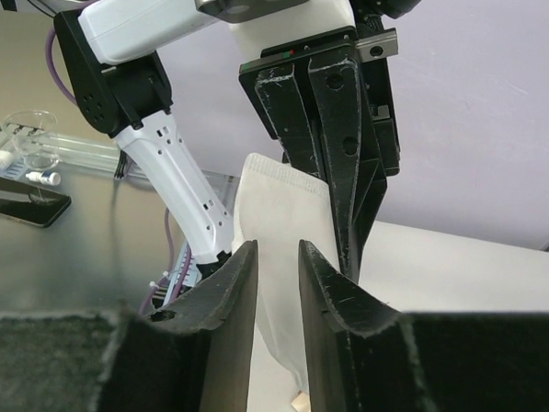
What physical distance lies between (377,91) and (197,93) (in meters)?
0.54

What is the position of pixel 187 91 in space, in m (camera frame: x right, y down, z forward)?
(-0.164, -0.215, 0.677)

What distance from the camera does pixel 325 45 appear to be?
0.557 feet

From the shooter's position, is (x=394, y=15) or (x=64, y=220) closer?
(x=394, y=15)

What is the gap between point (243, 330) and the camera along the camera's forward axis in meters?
0.10

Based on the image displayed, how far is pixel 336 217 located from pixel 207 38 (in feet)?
1.73

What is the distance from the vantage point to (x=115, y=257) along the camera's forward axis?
604 mm

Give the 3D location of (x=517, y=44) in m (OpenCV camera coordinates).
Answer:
(0.393, -0.261, 0.570)

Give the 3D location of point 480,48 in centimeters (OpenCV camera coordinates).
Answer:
(33.8, -25.8, 57.9)

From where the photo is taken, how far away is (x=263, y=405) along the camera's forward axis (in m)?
0.49

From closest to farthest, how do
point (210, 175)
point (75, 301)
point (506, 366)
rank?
1. point (506, 366)
2. point (75, 301)
3. point (210, 175)

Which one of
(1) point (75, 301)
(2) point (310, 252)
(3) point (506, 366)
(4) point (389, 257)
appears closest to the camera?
(3) point (506, 366)

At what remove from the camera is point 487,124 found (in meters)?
0.67

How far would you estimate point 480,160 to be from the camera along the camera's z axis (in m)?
0.72

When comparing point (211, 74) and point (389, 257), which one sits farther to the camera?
point (389, 257)

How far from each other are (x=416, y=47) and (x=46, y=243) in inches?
27.30

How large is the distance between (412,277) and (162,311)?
0.69 m

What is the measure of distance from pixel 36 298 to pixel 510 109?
0.85 metres

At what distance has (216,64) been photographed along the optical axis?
0.64 m

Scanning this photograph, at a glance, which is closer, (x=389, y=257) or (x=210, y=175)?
(x=389, y=257)

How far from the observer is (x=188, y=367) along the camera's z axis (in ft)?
0.16

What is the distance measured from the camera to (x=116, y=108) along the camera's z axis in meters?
0.39

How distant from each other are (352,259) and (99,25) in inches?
12.92
